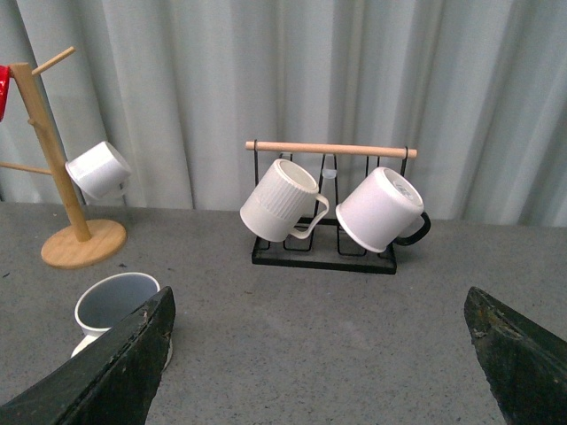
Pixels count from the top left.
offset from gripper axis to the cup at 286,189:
0.6 cm to the left, then 13.5 cm down
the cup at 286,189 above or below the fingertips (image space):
above
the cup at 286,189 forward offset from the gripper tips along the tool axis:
34.9 cm
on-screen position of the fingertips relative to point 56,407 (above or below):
above
